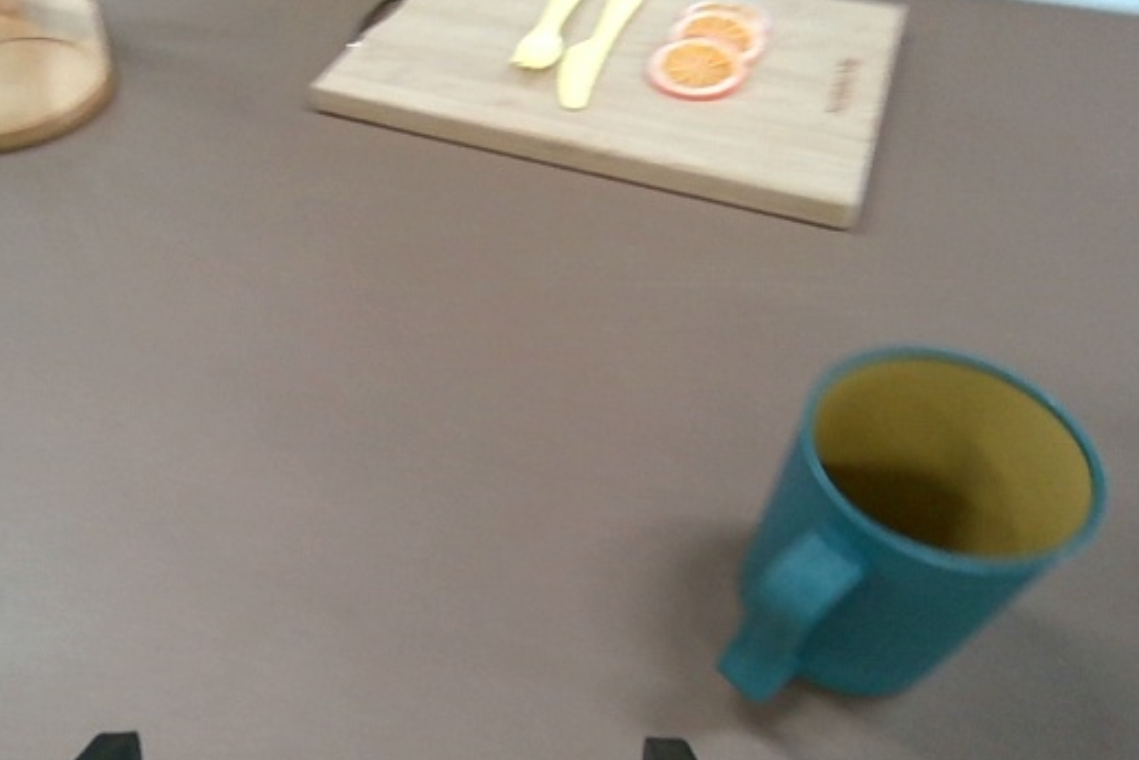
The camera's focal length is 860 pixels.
Next: overall length of the cup at <935, 485>.
A. 26.8 centimeters
B. 7.8 centimeters
C. 17.8 centimeters
D. 11.8 centimeters
-> D. 11.8 centimeters
Compute the depth of the cup at <935, 485> in camera coordinates.
A. 10.1 centimeters
B. 30.1 centimeters
C. 14.6 centimeters
D. 20.9 centimeters
-> B. 30.1 centimeters
